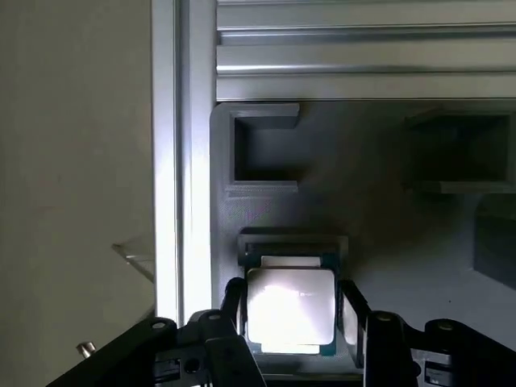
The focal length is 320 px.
The square silver-topped cpu at 291,301 has a width of 40 millimetres.
The camera depth at the square silver-topped cpu at 291,301 is 145 millimetres.
